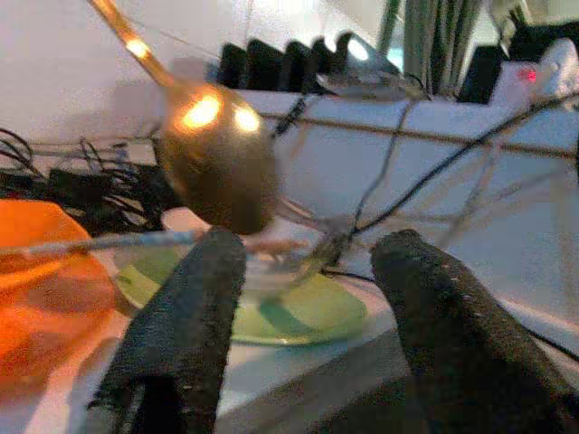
the spot at pixel (119, 16) z-depth (inches): 4.8
the spot at pixel (553, 218) z-depth (inches): 13.5
the spot at pixel (147, 325) z-depth (inches): 2.5
the spot at pixel (149, 273) z-depth (inches): 13.7
